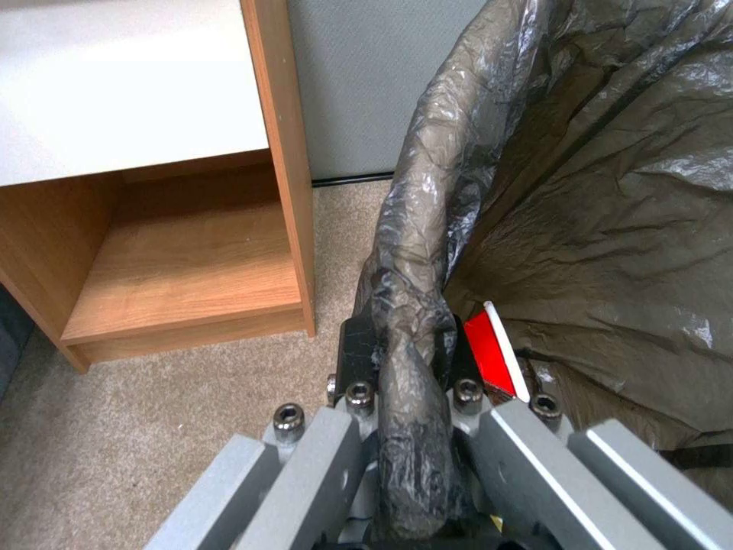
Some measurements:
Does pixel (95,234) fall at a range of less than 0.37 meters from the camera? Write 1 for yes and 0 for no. 0
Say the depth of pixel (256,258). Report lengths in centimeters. 62 centimeters.
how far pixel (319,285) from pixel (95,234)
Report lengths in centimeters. 39 centimeters.
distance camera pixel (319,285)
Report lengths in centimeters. 67 centimeters.
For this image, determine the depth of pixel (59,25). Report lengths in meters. 0.33 meters.
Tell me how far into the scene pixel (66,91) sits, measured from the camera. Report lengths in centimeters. 36 centimeters.
